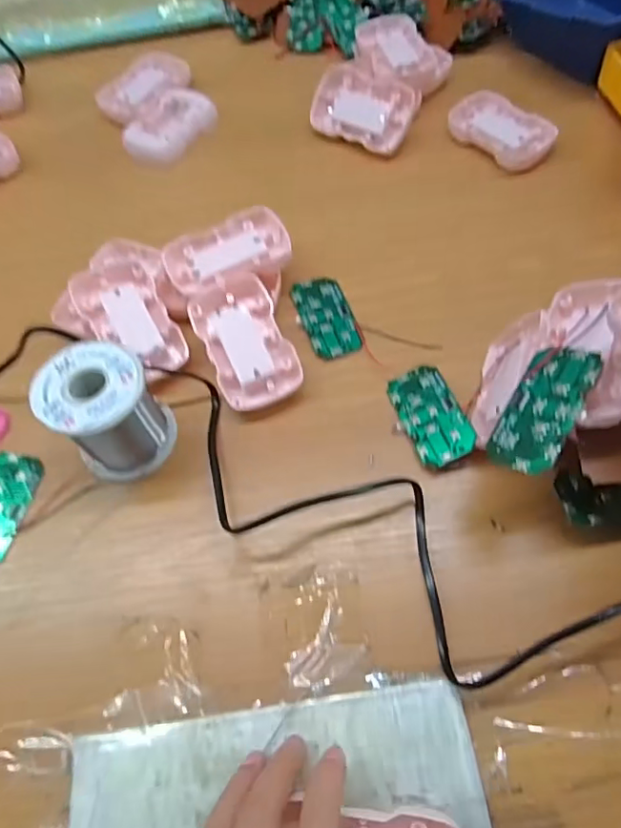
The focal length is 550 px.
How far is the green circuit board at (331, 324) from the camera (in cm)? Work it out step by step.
Opposite edges: (311, 279), (342, 357)
True span: about 6.1 cm
Span in pixels = sqrt((342 - 311)^2 + (357 - 279)^2) = 84 px
Distance = focal length * true span / span in pixels = 550 * 6.1 / 84 = 39.9 cm
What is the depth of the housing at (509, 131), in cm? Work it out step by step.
Opposite edges: (453, 106), (546, 157)
True span: about 9.3 cm
Span in pixels = sqrt((546 - 453)^2 + (157 - 106)^2) = 106 px
Distance = focal length * true span / span in pixels = 550 * 9.3 / 106 = 48.3 cm
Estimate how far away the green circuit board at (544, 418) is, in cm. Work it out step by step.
Opposite edges: (579, 350), (513, 470)
True span: about 7.1 cm
Span in pixels = sqrt((579 - 513)^2 + (470 - 350)^2) = 137 px
Distance = focal length * true span / span in pixels = 550 * 7.1 / 137 = 28.5 cm
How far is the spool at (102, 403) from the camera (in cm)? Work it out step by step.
Opposite edges: (53, 356), (165, 462)
True span: about 9.4 cm
Span in pixels = sqrt((165 - 53)^2 + (462 - 356)^2) = 154 px
Distance = focal length * true span / span in pixels = 550 * 9.4 / 154 = 33.6 cm
